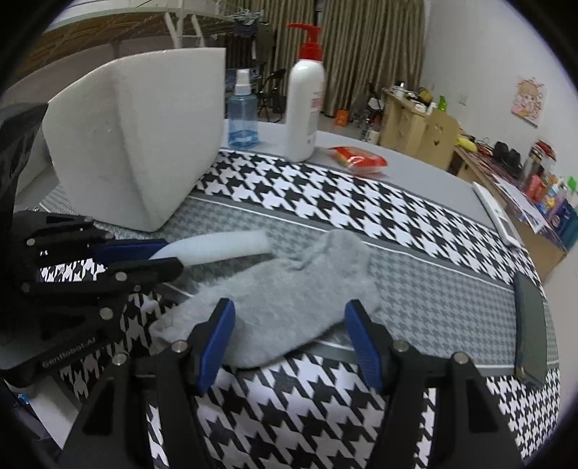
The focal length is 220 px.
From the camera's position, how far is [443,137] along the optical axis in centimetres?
71.4

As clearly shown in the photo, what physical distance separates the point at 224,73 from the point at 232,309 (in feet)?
0.756

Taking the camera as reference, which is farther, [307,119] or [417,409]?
[307,119]

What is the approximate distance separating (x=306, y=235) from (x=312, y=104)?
0.538 feet

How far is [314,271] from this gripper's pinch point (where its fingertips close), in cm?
3.5

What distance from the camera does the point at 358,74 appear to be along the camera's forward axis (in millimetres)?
2434

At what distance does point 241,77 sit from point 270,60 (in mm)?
3509

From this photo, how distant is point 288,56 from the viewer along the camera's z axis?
96.54 inches

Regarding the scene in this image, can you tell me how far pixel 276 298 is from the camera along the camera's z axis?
142 mm

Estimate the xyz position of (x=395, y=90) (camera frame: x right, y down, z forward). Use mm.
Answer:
(1194, -1751, 1831)

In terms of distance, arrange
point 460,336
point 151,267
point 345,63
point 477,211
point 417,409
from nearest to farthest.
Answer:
point 417,409 → point 151,267 → point 460,336 → point 477,211 → point 345,63

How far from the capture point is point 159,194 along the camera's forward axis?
0.165 m

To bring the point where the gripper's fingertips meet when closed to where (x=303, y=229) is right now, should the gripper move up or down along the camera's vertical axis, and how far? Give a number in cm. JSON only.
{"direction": "up", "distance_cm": 5.1}

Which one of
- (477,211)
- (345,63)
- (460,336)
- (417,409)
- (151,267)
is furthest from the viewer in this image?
(345,63)

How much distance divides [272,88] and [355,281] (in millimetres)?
3144

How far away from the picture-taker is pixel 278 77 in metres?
2.061

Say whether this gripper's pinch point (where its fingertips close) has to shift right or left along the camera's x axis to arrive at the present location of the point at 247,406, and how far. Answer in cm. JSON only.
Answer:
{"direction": "left", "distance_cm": 2.5}

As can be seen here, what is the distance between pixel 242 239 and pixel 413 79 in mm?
3635

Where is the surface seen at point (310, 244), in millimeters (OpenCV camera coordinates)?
(17, -1, 186)

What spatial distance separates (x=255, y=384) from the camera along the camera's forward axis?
109 mm

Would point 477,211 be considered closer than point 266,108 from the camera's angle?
Yes

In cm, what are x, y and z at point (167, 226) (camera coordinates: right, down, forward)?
(-11.5, -1.8, 18.5)

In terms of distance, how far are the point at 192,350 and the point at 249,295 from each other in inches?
2.79

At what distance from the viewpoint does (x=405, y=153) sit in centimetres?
138.0

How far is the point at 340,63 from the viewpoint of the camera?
7.734ft

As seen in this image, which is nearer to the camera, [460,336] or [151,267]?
[151,267]

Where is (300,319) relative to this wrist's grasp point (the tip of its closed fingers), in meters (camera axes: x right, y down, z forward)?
(0.005, 0.010, 0.004)
